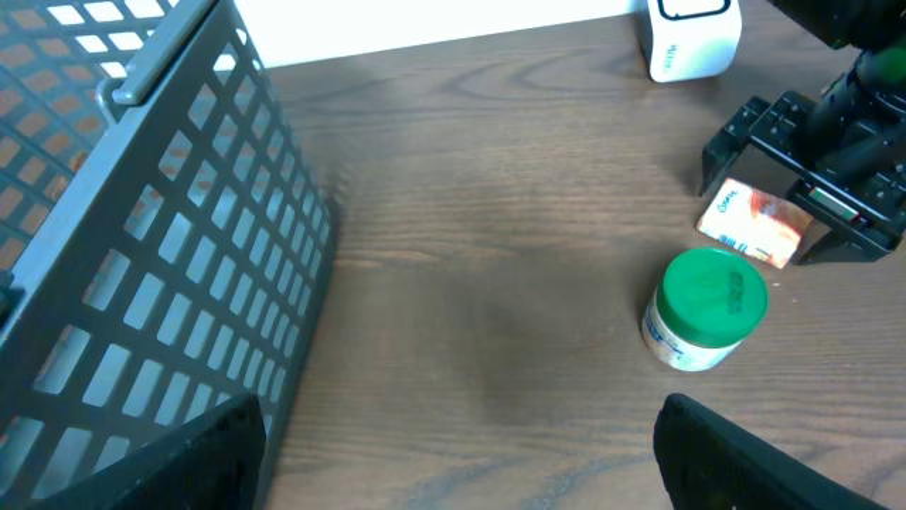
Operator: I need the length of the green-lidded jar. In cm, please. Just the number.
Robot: 9.8
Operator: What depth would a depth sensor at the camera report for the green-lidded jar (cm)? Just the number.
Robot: 29.6
